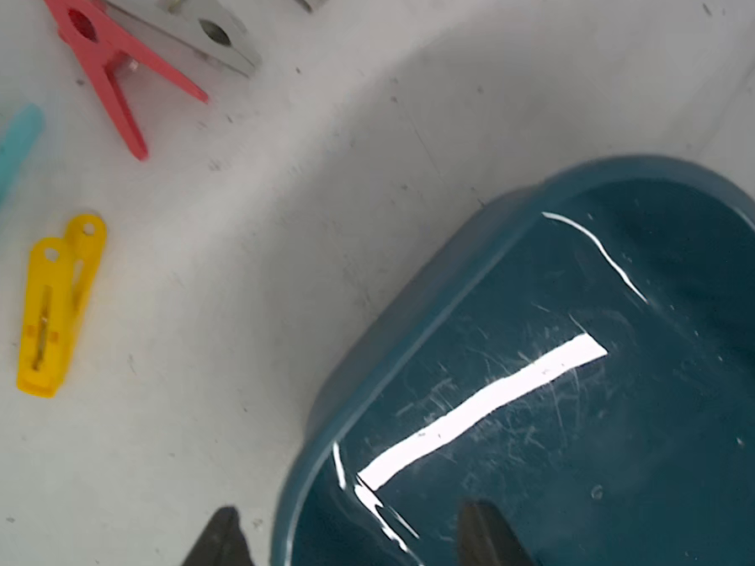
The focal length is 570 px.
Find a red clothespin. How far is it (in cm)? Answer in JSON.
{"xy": [99, 44], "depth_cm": 17.3}
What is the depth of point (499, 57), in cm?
19.7
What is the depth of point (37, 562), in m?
0.197
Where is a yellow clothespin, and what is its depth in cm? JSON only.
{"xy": [66, 258], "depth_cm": 17.8}
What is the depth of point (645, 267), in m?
0.208
